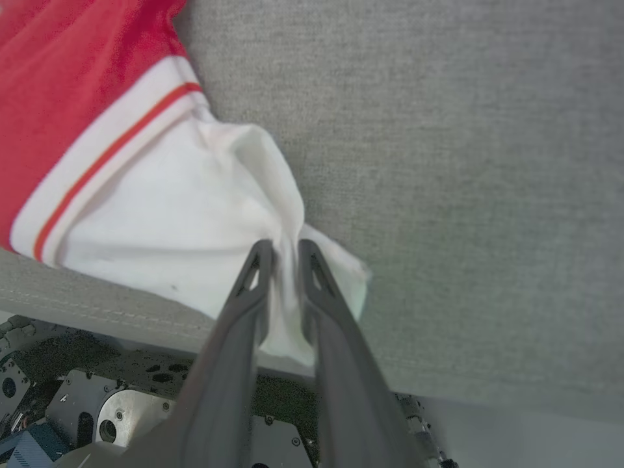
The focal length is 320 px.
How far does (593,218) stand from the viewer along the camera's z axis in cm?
10.0

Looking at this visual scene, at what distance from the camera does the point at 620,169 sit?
9.9 cm

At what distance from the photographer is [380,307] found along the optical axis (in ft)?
0.362

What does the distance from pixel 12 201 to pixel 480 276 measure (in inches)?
7.11

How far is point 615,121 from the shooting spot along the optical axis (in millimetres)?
98

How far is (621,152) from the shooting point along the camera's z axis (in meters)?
0.098

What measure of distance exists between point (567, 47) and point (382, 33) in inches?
2.18

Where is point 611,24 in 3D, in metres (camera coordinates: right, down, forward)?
(0.090, -0.063, 0.097)

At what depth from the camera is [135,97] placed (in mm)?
110

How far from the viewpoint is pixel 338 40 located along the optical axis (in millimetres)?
106

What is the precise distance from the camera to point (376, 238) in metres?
0.108

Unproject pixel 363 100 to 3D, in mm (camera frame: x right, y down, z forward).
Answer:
(17, -44, 106)

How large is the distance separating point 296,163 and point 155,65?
0.213 ft

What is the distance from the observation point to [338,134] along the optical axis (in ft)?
0.354

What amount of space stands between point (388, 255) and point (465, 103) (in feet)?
0.176

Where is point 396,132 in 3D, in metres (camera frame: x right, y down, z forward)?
(0.027, -0.033, 0.106)

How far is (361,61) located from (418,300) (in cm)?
8.1

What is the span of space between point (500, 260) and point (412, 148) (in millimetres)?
45
